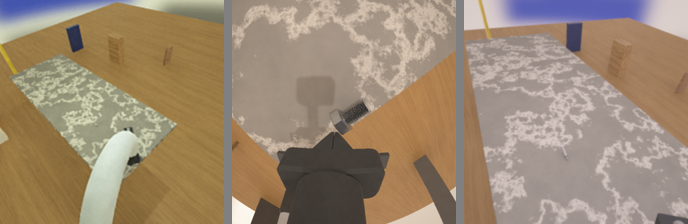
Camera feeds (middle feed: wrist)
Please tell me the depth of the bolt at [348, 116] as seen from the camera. 160 millimeters
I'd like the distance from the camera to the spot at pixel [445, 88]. 1077 millimeters
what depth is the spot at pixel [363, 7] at 125 millimeters
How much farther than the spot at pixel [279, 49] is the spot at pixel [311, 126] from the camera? 49 millimeters
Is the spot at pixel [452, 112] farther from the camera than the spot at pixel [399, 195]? no
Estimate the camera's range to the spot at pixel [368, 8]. 125 millimeters
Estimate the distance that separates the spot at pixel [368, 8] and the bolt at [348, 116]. 147 millimeters
